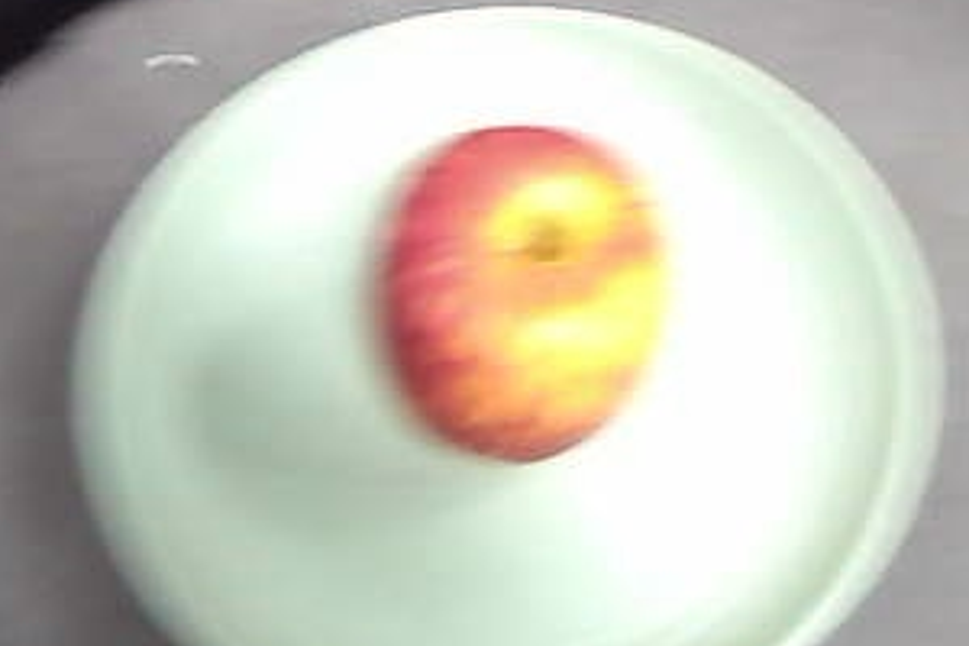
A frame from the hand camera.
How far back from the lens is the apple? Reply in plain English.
Looks like 32.2 centimeters.
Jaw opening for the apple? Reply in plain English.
I'd estimate 6.4 centimeters.
